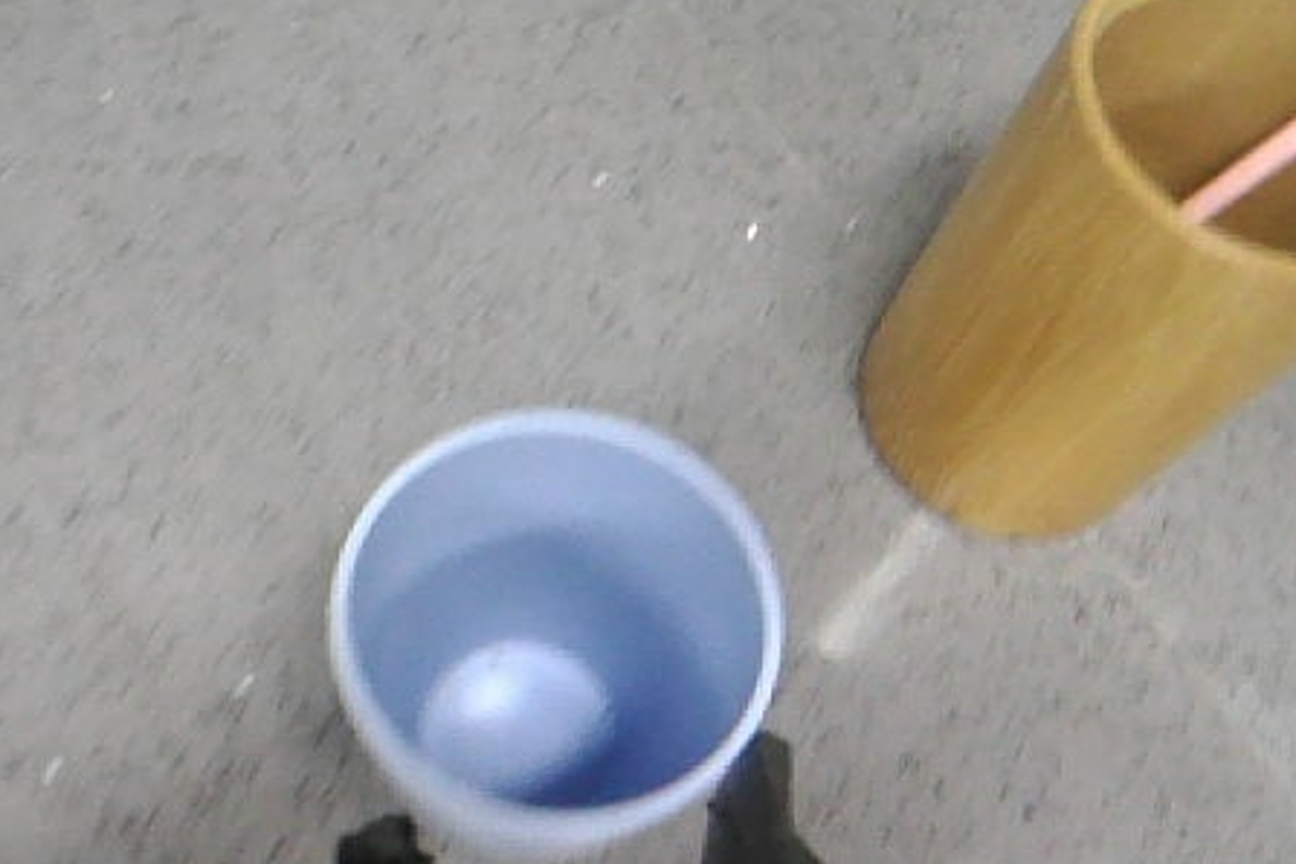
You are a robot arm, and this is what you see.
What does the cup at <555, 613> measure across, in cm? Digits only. 7.8
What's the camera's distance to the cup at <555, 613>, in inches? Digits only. 13.0
